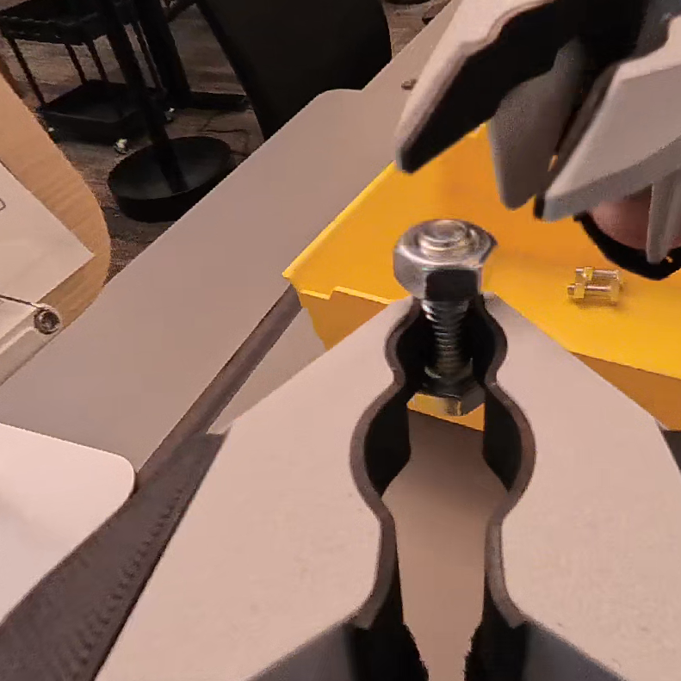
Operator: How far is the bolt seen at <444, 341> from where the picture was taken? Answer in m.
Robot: ~0.126 m.
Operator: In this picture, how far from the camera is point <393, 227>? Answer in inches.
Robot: ~19.6 in.
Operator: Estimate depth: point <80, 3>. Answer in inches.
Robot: ~93.3 in.
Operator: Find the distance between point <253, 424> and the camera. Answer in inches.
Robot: ~4.0 in.
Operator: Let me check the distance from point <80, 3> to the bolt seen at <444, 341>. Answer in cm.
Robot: ~259.1 cm.
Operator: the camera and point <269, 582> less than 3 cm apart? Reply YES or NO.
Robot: NO.
